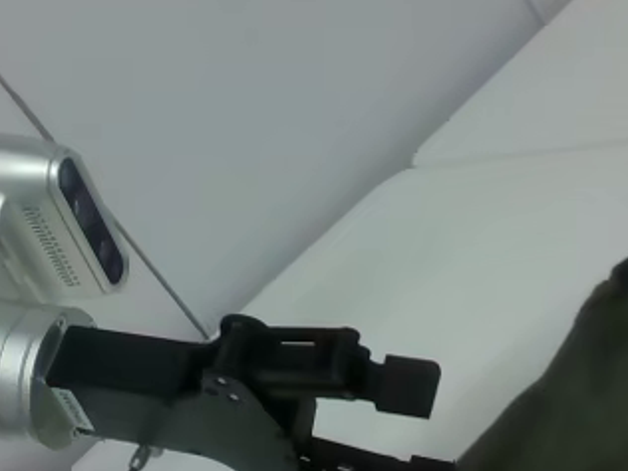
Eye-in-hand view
the spot at 350,404 observed depth: 65.7 cm
which nearer the spot at 561,82 or the spot at 132,390: the spot at 132,390
depth at the spot at 599,328: 52.4 cm
farther item, the spot at 446,396 vs the spot at 219,6: the spot at 219,6
the spot at 173,456 depth (from camera): 76.0 cm
